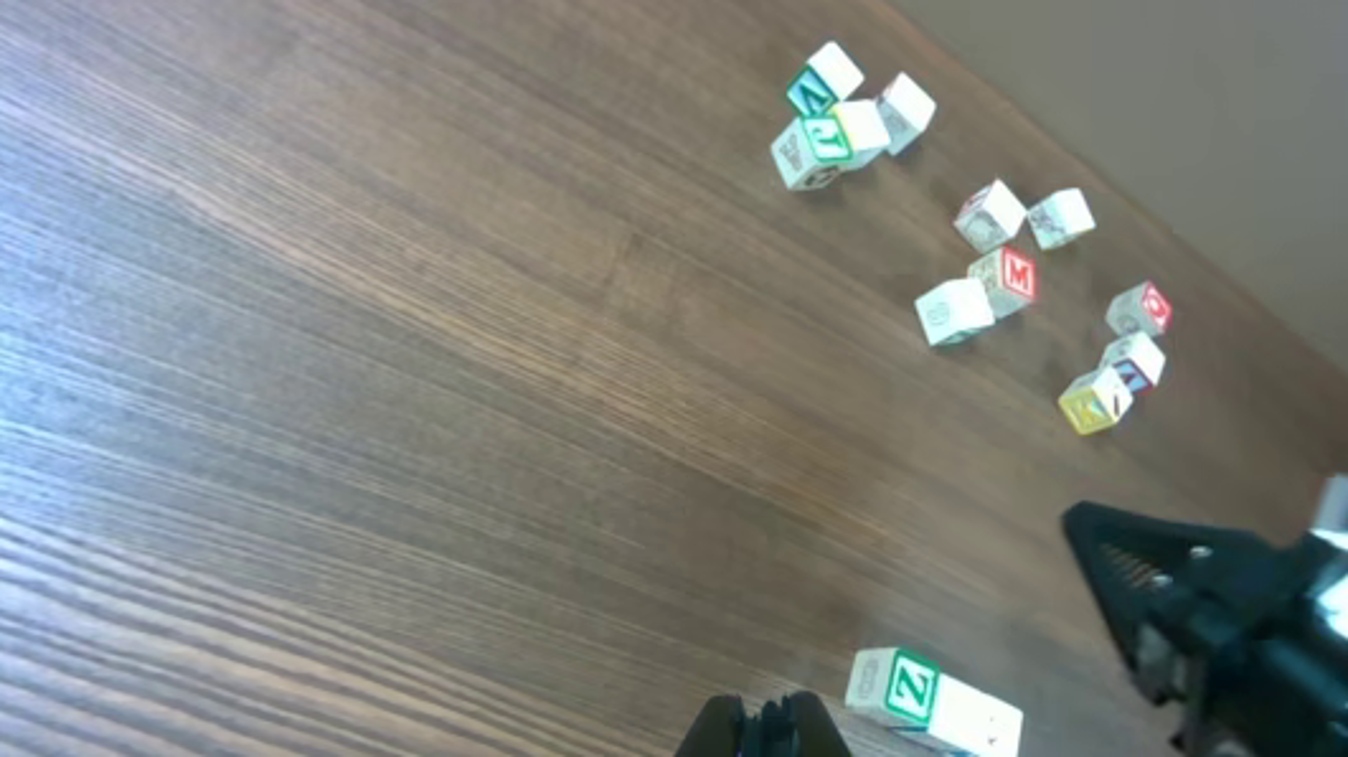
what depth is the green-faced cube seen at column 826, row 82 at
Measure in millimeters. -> About 471 mm
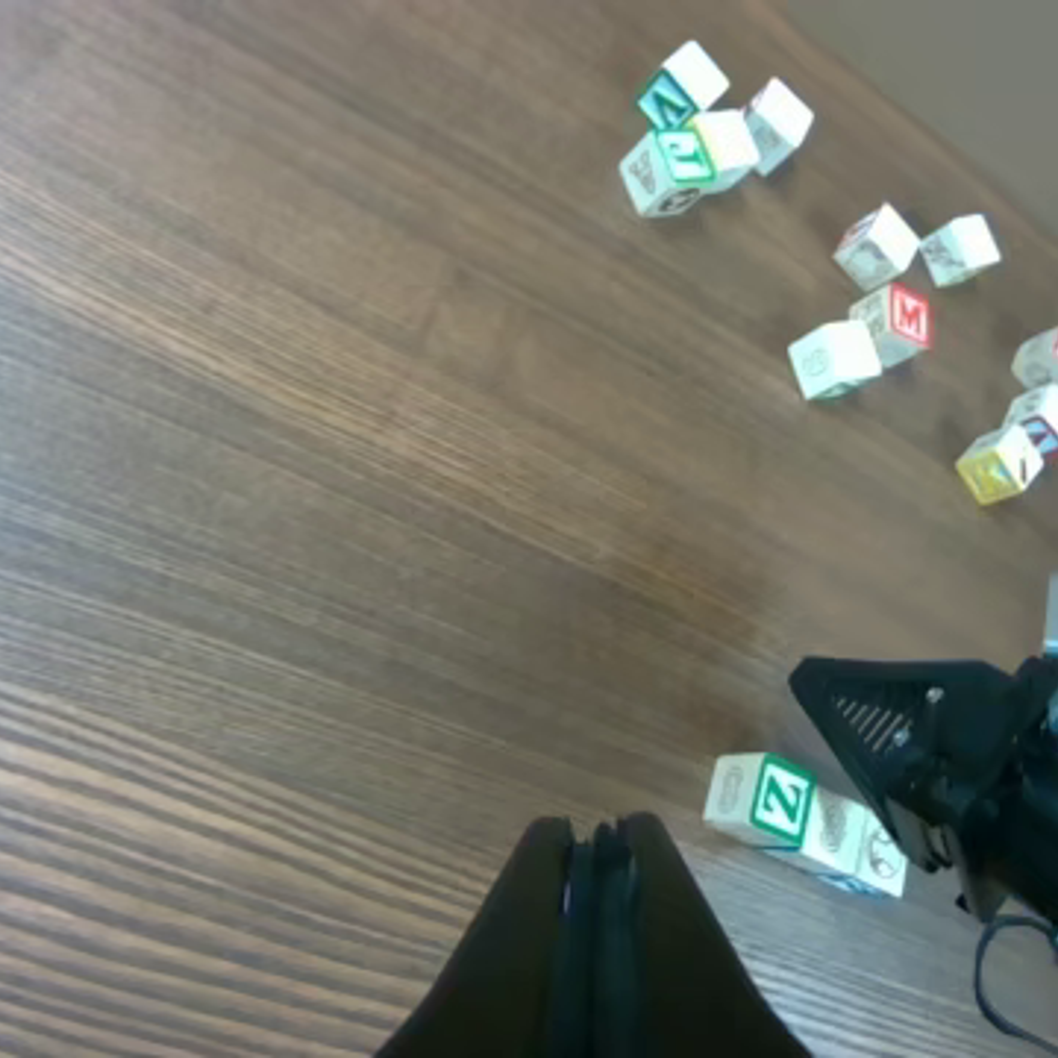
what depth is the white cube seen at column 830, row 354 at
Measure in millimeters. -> About 469 mm
